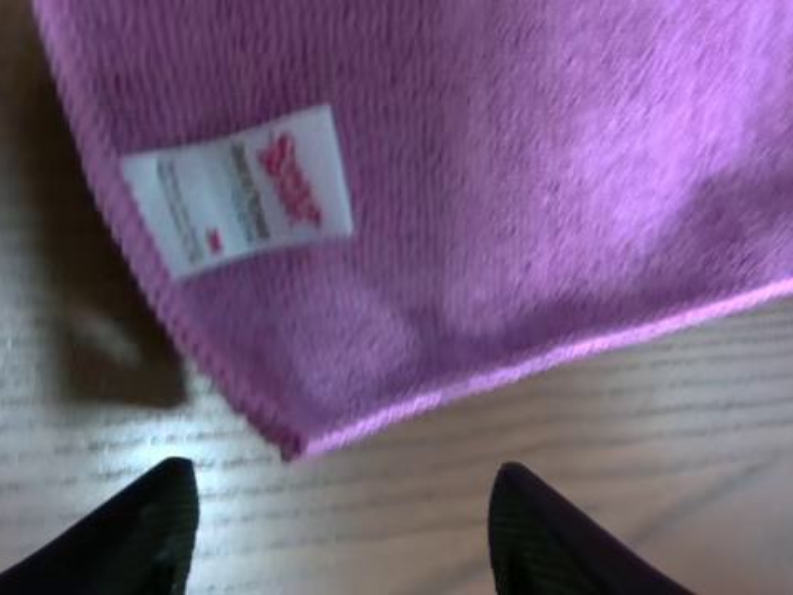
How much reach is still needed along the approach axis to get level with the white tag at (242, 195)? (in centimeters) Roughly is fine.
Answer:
2
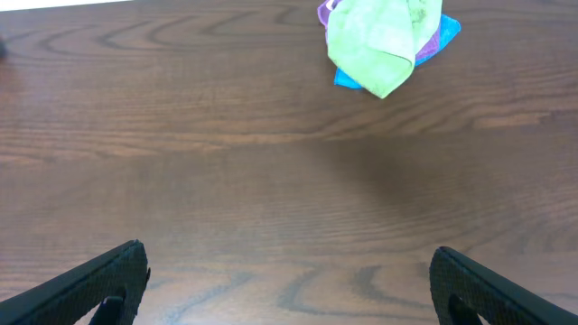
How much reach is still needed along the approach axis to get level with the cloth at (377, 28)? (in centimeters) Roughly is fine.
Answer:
41
